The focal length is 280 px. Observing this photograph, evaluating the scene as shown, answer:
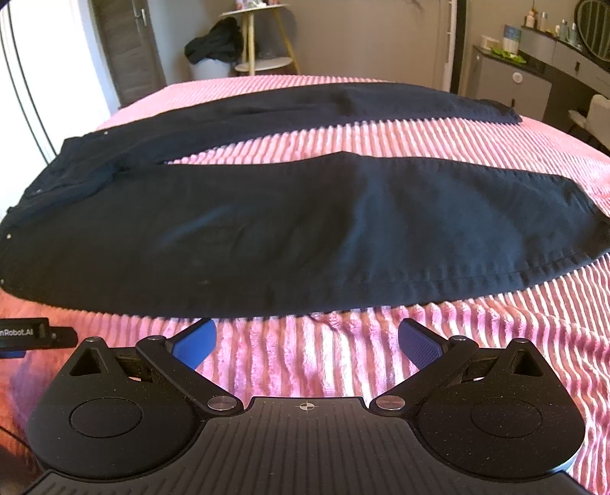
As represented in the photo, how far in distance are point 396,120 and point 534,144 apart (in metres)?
0.280

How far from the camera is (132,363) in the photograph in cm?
7.2

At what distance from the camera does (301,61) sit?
5.621 ft

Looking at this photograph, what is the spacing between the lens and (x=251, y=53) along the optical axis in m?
1.395

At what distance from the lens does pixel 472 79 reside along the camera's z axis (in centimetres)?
120.8

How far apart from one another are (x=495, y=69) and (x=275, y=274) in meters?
1.614

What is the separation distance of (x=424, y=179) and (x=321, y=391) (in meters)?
0.276

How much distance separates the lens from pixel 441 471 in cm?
3.5

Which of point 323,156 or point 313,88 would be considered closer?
point 323,156

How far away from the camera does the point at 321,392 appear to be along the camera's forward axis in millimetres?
193

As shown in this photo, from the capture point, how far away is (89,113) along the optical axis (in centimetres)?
102.0

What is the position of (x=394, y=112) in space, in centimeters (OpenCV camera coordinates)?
(15.2, -25.7, 44.3)

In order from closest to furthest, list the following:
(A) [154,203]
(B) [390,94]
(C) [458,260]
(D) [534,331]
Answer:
(D) [534,331] < (C) [458,260] < (A) [154,203] < (B) [390,94]

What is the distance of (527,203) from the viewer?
290 mm

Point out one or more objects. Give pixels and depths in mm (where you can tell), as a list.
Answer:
- pink bedspread (343,361): 209 mm
- small round side table (263,38): 1606 mm
- pants (305,228): 291 mm
- dresser (534,76)

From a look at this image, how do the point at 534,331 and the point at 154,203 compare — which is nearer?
the point at 534,331

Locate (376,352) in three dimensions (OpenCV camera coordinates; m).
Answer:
(0.053, 0.078, 0.212)

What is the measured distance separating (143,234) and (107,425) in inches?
12.06
